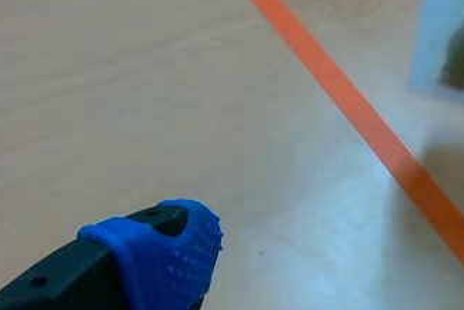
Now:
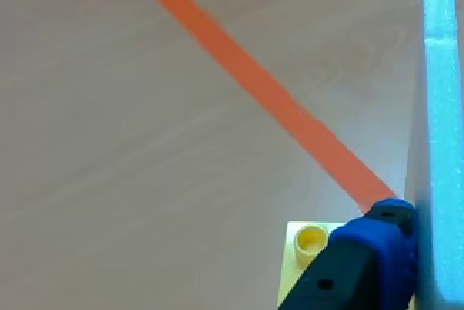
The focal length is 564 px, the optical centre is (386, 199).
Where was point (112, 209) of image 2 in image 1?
[137, 94]
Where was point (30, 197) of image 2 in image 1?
[67, 75]
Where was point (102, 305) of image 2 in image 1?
[124, 167]
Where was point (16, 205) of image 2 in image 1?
[54, 79]
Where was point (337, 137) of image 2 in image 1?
[336, 63]
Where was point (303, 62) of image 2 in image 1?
out of view
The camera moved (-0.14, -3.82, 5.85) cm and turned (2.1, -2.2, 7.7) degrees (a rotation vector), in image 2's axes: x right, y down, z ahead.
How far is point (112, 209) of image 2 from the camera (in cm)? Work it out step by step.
Match in image 1: (137, 94)
Lens distortion: small
With the camera's turn undone = (137, 94) rotated by (-2.1, 2.2, -7.7) degrees = (153, 149)
Parallax in y = 149 − 209 = -60 px
Pixels from centre = 149 − 199 = -50 px
Depth = (focal length × move down − pixels from centre × move ahead) / parallax = (564 × (-3.82) − (-50) × 5.85) / (-60) = (-2154.48 − (-292.5)) / (-60) = -1861.98 / (-60) = 31.0 cm
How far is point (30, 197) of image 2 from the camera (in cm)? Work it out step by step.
Match in image 1: (67, 75)
Lens distortion: small
With the camera's turn undone = (67, 75) rotated by (-2.1, 2.2, -7.7) degrees = (85, 140)
Parallax in y = 140 − 197 = -57 px
Pixels from centre = 140 − 199 = -59 px
Depth = (focal length × move down − pixels from centre × move ahead) / parallax = (564 × (-3.82) − (-59) × 5.85) / (-57) = (-2154.48 − (-345.15)) / (-57) = -1809.33 / (-57) = 31.7 cm
